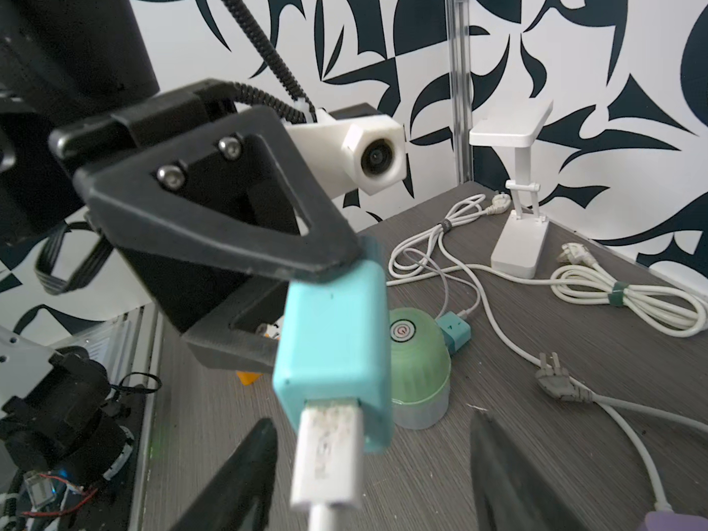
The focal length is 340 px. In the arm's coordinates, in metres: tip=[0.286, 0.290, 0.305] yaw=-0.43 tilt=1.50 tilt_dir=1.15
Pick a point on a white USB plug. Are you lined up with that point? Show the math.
White USB plug: at (328, 459)
Spot straight below the gripper: below the image
Offset right in the image: about -0.007 m
Offset up in the image: about -0.018 m (as if seen from straight overhead; perspective puts the point's pixel above the landing spot)
Image right, in the arm's axes = (cos(yaw), sin(yaw)) = (cos(-0.43), sin(-0.43)) = (0.909, -0.417)
Image up, in the arm's axes = (-sin(yaw), cos(yaw)) = (0.417, 0.909)
Move = offset right * image right + offset up * image up = -0.007 * (0.909, -0.417) + (-0.018) * (0.417, 0.909) = (-0.014, -0.013) m
New position = tip + move = (0.286, 0.290) + (-0.014, -0.013) = (0.272, 0.277) m
Distance to move = sqrt((-0.014)^2 + (-0.013)^2) = 0.019 m
Lined up (within 0.02 m)? 0.019 < 0.02, so yes
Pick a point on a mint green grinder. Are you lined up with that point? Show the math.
Mint green grinder: at (418, 354)
Spot straight below the gripper: below the image
Offset right in the image: about 0.004 m
Offset up in the image: about 0.172 m
Image right, in the arm's axes = (cos(yaw), sin(yaw)) = (cos(-0.43), sin(-0.43)) = (0.909, -0.417)
Image up, in the arm's axes = (-sin(yaw), cos(yaw)) = (0.417, 0.909)
Move = offset right * image right + offset up * image up = 0.004 * (0.909, -0.417) + 0.172 * (0.417, 0.909) = (0.075, 0.155) m
New position = tip + move = (0.286, 0.290) + (0.075, 0.155) = (0.361, 0.445) m
Distance to move = sqrt(0.075^2 + 0.155^2) = 0.172 m
Lined up (within 0.02 m)? 0.172 >= 0.02, so no
